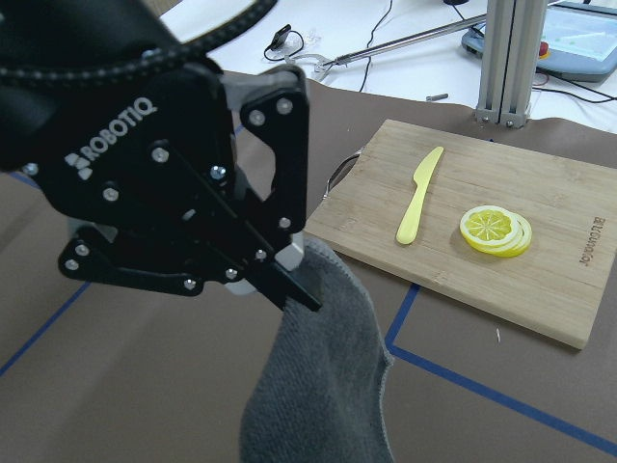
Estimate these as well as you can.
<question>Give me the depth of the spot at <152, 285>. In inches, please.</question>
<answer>about 7in</answer>
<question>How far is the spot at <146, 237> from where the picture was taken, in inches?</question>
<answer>about 7in</answer>
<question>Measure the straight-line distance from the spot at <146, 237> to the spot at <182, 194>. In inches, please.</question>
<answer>about 1in</answer>
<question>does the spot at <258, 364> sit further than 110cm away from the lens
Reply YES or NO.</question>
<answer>NO</answer>
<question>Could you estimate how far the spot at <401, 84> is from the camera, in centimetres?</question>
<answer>about 97cm</answer>
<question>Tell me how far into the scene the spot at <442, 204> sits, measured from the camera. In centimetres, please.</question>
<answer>about 55cm</answer>
